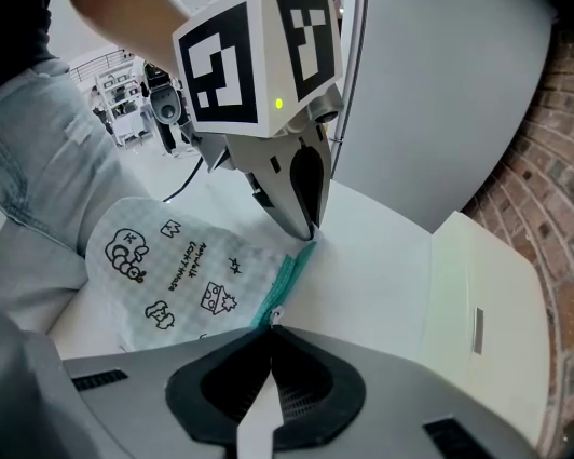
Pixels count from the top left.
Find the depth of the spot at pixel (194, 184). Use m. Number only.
0.257
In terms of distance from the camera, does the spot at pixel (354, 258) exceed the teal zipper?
yes
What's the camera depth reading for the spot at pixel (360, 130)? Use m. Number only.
0.514
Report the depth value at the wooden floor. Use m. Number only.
can't see any wooden floor
